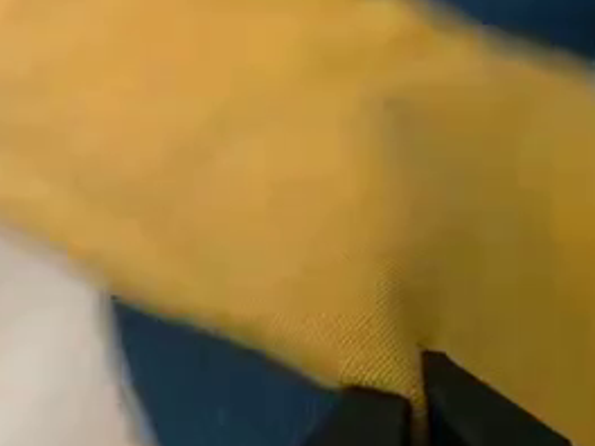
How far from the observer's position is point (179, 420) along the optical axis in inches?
8.95

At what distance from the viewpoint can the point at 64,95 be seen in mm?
214

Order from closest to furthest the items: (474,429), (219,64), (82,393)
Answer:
(474,429), (219,64), (82,393)

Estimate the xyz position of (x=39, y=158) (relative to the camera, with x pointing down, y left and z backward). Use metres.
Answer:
(-0.018, 0.072, -0.209)

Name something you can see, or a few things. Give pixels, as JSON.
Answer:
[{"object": "cloth", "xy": [296, 228]}]

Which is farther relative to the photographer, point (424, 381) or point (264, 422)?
point (264, 422)

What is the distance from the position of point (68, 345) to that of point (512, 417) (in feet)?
0.601

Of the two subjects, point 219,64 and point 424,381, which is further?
point 219,64

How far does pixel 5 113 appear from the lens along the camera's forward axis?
0.216 m

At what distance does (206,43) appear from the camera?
20.9 centimetres

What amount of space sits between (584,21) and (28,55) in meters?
0.164

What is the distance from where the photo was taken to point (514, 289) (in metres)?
0.128

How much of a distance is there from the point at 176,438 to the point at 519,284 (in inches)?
5.40

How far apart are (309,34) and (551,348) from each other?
114mm

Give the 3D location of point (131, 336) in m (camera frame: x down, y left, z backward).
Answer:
(0.036, 0.051, -0.230)

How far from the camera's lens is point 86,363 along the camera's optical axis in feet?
0.760

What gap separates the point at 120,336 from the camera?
23.0cm

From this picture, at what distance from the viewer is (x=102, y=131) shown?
206mm
